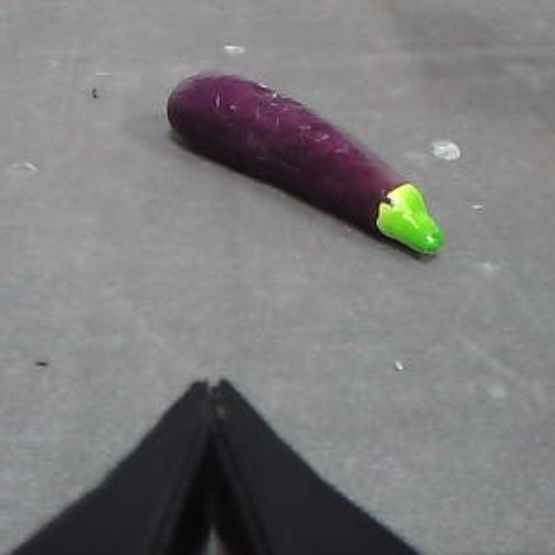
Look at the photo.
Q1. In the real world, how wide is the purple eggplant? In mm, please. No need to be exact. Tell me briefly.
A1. The purple eggplant: about 40 millimeters.

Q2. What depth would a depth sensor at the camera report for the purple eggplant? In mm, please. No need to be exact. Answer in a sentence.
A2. The camera is 389 millimeters from the purple eggplant.

